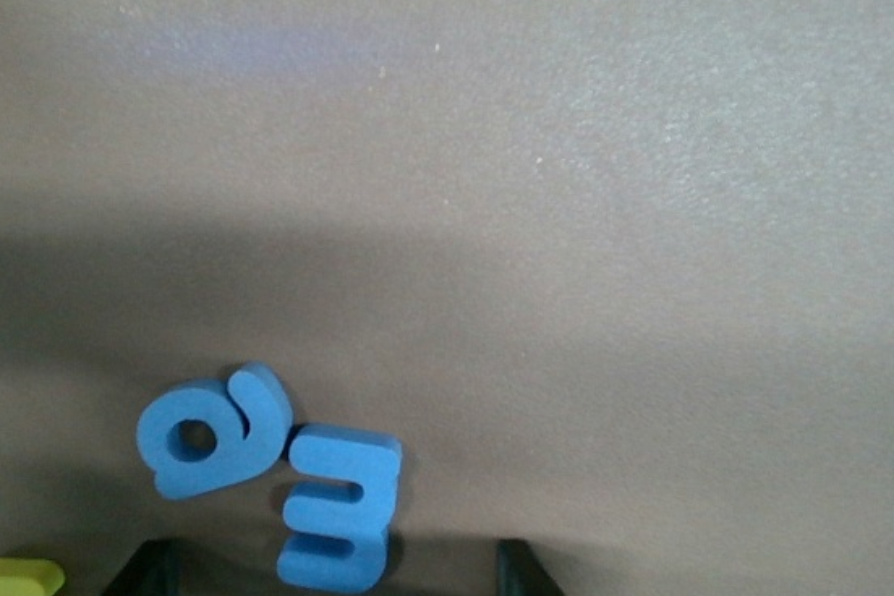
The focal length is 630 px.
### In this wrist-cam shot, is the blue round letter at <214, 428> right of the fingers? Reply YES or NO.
NO

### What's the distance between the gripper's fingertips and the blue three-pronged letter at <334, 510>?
Close to 0.034 meters.

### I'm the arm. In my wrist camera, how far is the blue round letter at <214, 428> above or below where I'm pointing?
Target offset 0.041 meters up.

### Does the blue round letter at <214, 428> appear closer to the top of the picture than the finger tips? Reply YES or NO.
YES.

